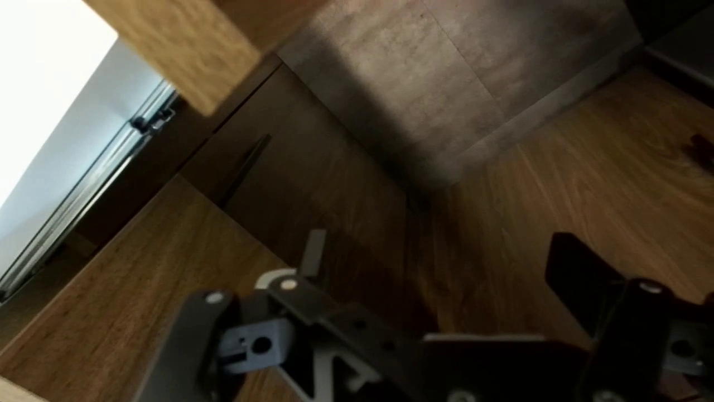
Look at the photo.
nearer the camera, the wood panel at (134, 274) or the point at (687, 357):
The point at (687, 357)
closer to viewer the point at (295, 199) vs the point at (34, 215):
The point at (34, 215)
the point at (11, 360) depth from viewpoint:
6.4 inches
